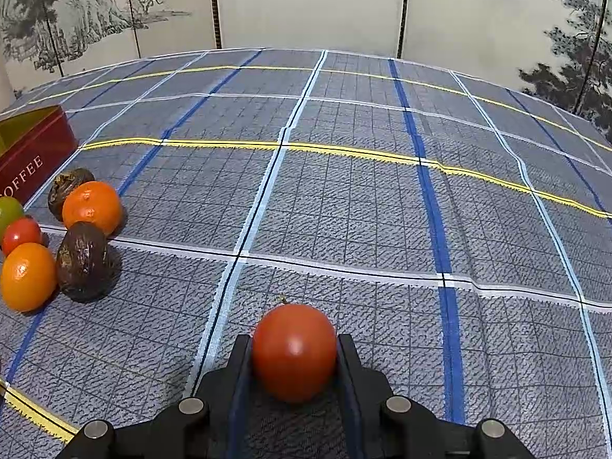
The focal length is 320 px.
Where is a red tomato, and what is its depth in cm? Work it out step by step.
Pixel: (293, 345)
Opposite edges: (252, 350), (335, 356)
Apparent span = sqrt((335 - 252)**2 + (356 - 350)**2) = 83 px
Physical span ~ 2.8 cm
Depth = focal length * physical span / apparent span = 320 * 2.8 / 83 = 10.8 cm
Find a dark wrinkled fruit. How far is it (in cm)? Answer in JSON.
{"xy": [87, 260], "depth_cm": 13.0}
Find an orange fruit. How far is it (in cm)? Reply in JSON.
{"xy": [29, 272], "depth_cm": 12.4}
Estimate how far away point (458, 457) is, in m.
0.061
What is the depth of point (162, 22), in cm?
77.8
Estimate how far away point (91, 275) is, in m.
0.131
